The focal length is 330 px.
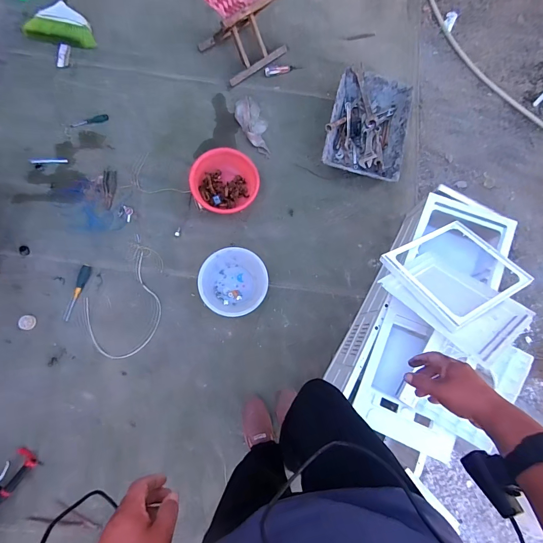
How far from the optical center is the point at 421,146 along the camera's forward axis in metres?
1.453

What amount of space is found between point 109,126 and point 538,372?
193.4cm

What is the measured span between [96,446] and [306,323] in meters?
0.837

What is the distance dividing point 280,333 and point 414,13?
1.591 metres

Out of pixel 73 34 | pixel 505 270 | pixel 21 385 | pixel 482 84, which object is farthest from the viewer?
pixel 482 84

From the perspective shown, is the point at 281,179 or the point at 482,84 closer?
the point at 281,179

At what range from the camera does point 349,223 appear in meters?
1.311

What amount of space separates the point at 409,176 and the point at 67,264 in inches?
54.27

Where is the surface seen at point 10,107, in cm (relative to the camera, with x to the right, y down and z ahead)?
(-100.1, -63.2, 126.9)

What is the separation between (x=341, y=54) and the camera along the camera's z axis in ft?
4.824

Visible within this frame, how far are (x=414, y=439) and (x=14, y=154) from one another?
1.696 meters

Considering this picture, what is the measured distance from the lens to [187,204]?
4.249 ft

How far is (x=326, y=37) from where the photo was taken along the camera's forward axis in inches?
57.63

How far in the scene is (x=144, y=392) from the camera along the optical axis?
1188mm

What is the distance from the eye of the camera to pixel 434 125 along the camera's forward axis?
145.6 cm

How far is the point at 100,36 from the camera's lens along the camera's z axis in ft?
4.388

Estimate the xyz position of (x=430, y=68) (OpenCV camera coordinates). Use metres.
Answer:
(0.746, -0.950, 1.548)

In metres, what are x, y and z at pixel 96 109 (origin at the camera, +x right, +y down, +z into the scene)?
(-0.687, -0.637, 1.296)

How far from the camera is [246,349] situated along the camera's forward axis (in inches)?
48.61

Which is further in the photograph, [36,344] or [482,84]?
[482,84]

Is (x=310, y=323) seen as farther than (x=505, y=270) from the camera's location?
Yes

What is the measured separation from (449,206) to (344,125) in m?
0.538

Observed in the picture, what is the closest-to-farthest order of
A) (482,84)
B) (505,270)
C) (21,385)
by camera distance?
(505,270) < (21,385) < (482,84)
